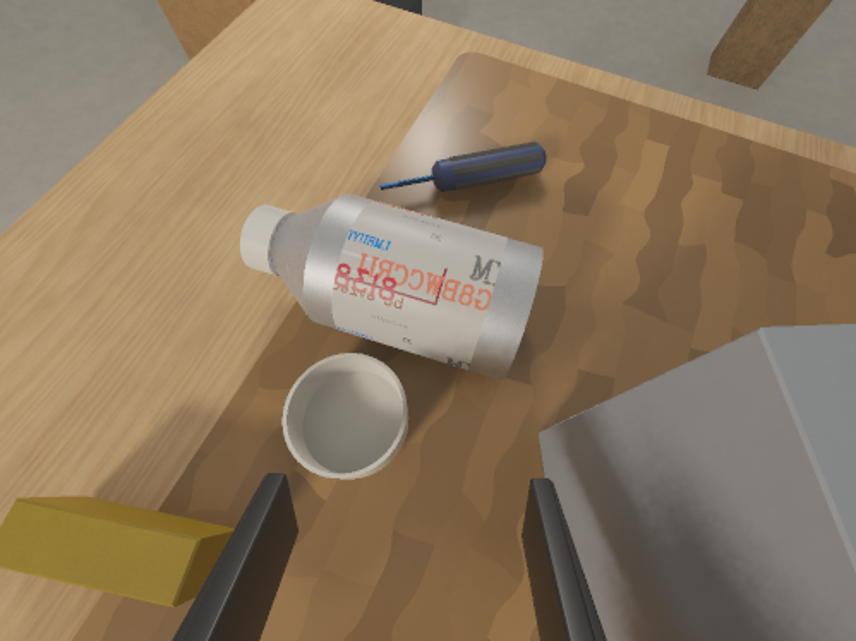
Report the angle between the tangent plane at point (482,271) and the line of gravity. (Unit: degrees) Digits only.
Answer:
86
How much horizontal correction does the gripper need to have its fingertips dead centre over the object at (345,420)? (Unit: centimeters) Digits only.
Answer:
4.3
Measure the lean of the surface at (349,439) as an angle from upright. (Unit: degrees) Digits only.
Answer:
90
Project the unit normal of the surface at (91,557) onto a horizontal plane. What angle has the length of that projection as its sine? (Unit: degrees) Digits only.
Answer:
0
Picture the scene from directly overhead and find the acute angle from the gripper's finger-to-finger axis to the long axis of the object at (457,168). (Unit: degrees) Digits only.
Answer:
17
